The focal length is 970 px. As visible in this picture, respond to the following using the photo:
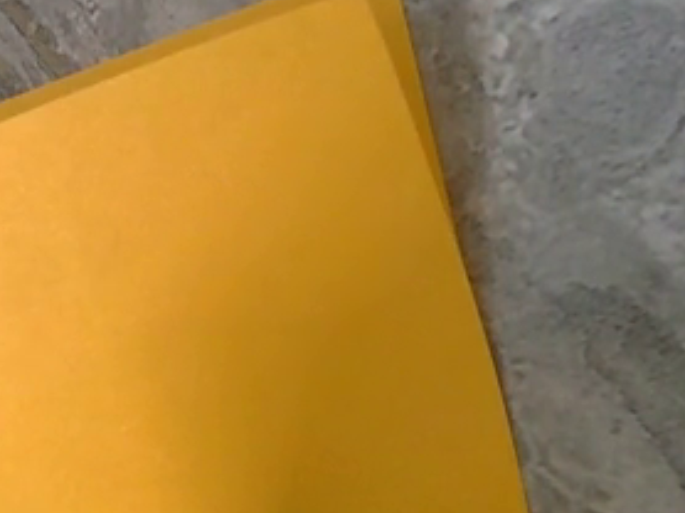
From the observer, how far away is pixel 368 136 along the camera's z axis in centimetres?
7.1

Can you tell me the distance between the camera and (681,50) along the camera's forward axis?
0.064 meters

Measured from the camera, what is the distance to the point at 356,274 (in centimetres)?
7.5

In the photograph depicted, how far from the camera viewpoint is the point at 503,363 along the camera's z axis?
7.7 cm

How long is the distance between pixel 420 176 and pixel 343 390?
19 mm

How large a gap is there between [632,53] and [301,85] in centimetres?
2.3

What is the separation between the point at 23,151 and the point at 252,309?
0.022 metres

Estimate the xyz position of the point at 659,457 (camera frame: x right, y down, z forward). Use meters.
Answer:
(0.023, 0.015, 0.072)

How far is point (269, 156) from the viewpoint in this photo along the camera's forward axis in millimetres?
72

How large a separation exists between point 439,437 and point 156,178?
0.031m

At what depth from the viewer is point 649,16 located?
65 mm

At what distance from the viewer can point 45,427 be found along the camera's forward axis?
0.084 metres

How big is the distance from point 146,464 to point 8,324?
0.057 ft

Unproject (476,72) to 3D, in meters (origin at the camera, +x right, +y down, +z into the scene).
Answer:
(0.010, -0.014, 0.072)

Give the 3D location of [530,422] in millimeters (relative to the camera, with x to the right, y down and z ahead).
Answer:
(15, 13, 76)

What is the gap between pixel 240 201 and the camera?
0.074 m

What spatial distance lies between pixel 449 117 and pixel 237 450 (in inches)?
1.31

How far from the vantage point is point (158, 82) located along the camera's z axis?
0.234ft
